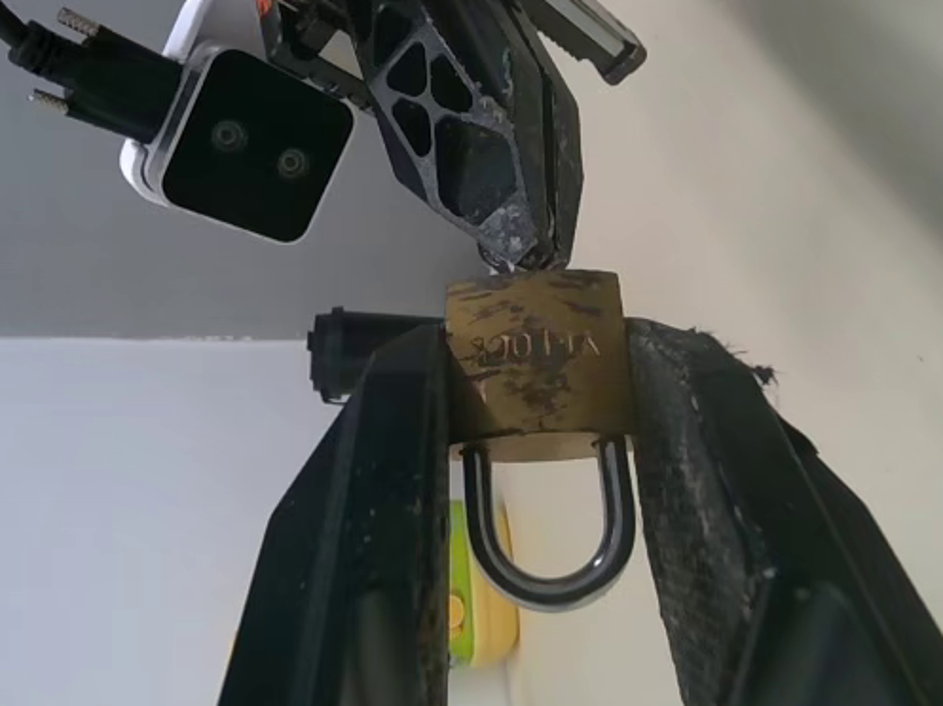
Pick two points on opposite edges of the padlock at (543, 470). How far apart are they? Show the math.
Physical size ≈ 4.4 cm
Edges: (536, 274), (548, 610)
Size in the image = √((548 - 536)² + (610 - 274)²) = 336 px
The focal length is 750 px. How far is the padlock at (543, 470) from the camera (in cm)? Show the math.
Distance = focal length · physical size / size in the image = 750 · 4.4 / 336 = 9.8 cm
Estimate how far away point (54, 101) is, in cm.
16.4
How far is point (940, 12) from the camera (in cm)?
18.3
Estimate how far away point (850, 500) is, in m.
0.065
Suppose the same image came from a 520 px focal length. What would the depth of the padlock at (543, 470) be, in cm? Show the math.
Distance = focal length · physical size / size in the image = 520 · 4.4 / 336 = 6.8 cm
